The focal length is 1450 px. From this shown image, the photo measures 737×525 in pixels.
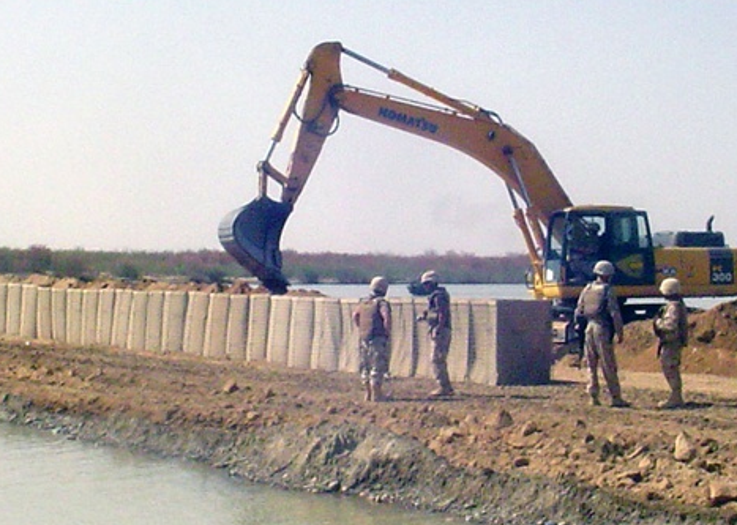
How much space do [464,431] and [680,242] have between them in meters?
10.9

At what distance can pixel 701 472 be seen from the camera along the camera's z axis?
13.6 meters

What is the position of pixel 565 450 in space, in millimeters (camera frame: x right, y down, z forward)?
(1986, 1889, 14798)

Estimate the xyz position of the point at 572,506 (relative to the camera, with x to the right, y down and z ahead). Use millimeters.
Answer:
(1889, 2268, 13664)

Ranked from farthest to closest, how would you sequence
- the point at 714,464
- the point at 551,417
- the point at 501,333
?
the point at 501,333 → the point at 551,417 → the point at 714,464

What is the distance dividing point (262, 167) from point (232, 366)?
3.46m

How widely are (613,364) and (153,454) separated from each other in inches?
230

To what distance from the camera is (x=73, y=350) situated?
28.6 metres

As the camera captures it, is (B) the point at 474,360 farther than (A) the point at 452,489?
Yes

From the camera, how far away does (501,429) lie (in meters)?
15.8

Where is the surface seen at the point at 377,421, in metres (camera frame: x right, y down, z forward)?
(0.11, 1.85, 17.01)

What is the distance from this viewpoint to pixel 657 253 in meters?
24.8

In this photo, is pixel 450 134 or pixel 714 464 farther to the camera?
pixel 450 134

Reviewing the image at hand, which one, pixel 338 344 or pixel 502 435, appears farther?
pixel 338 344

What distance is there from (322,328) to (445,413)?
6.52 metres

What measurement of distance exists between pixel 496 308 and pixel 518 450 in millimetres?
5873

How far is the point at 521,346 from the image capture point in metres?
20.9

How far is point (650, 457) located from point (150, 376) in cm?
1100

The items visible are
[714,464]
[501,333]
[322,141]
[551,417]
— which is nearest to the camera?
[714,464]

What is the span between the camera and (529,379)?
68.7 feet

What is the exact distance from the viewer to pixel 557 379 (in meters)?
22.9

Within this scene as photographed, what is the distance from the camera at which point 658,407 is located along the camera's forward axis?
18.1 meters

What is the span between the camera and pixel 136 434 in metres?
19.2
